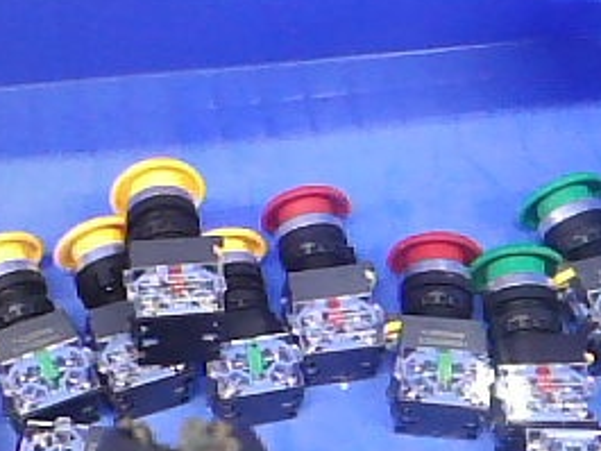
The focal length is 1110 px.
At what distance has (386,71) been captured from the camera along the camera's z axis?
551 millimetres

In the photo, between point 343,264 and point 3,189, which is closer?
point 343,264

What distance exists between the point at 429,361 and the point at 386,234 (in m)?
0.081

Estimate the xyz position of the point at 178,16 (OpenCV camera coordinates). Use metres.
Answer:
(-0.055, -0.094, 0.505)

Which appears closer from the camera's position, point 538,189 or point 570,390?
point 570,390

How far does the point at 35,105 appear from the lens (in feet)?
1.689

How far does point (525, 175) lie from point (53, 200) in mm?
212

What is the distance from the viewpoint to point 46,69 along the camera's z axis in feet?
1.688

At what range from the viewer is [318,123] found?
1.732 ft

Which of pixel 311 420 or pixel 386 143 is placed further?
pixel 386 143

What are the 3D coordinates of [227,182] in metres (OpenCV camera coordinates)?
(-0.033, -0.019, 0.502)

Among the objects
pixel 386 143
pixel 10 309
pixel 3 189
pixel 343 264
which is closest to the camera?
pixel 10 309

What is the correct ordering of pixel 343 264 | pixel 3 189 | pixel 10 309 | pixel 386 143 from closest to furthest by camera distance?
pixel 10 309 → pixel 343 264 → pixel 3 189 → pixel 386 143

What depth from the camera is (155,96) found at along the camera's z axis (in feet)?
1.728

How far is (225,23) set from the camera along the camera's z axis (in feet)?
1.691

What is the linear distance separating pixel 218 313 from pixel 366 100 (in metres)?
0.180

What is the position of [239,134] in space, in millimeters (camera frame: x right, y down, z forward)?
(-28, -42, 519)

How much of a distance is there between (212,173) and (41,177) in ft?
0.252

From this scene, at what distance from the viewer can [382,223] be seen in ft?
1.627

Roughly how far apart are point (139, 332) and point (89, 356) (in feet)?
0.096

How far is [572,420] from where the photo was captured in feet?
1.373

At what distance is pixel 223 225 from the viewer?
0.487 metres

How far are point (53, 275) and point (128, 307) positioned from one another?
51 millimetres
